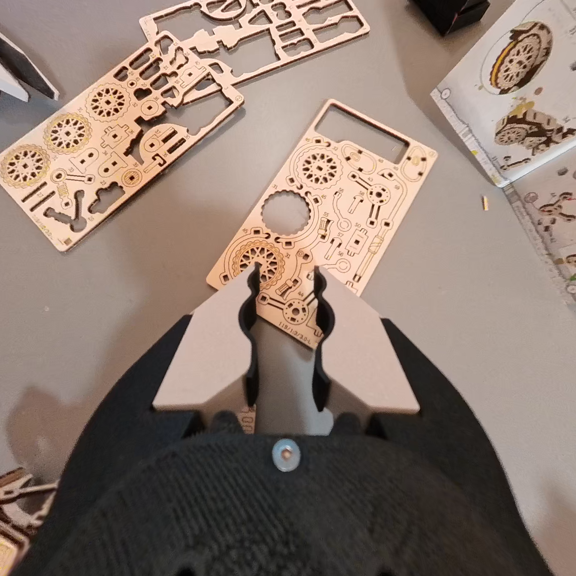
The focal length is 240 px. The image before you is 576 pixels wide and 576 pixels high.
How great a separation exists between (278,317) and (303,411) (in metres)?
0.057

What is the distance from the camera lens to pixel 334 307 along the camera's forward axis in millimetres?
98

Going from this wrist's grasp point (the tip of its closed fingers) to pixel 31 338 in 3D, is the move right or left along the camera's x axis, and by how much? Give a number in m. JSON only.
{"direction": "left", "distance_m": 0.158}

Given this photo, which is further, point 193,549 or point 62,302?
point 62,302

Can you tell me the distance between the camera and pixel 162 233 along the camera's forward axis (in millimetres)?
163

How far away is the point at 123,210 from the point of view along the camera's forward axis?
166 millimetres

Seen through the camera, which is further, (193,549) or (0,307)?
(0,307)

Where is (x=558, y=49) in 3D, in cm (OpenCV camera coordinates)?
(14.1, -12.4, 12.6)

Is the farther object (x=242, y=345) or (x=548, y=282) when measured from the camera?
(x=548, y=282)

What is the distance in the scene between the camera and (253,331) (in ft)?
0.496

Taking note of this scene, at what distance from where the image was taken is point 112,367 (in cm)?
14.6

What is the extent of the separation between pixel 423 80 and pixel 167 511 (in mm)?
281

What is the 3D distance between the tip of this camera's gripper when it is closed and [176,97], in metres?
0.156

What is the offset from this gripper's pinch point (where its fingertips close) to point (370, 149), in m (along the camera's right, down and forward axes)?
(0.061, -0.087, 0.025)

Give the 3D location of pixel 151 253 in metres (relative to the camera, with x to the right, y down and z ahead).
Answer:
(-0.091, -0.023, 0.160)

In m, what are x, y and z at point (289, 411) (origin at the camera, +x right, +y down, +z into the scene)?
(0.001, 0.073, 0.142)

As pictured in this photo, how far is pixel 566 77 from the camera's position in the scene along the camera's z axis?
0.419 feet

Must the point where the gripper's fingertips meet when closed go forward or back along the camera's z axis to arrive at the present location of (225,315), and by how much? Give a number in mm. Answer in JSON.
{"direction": "back", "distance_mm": 60}

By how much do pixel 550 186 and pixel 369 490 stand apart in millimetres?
209

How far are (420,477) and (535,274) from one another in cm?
18.4

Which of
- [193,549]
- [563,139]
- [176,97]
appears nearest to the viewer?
[193,549]

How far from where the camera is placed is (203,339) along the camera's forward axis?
0.083 meters

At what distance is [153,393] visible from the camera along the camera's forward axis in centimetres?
6.5

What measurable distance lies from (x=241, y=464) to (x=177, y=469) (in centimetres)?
1.3

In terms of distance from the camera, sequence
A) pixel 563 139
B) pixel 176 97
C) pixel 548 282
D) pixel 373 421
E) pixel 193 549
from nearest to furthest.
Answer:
pixel 193 549
pixel 373 421
pixel 563 139
pixel 548 282
pixel 176 97

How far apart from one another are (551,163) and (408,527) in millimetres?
212

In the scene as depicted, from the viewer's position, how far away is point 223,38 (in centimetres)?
19.1
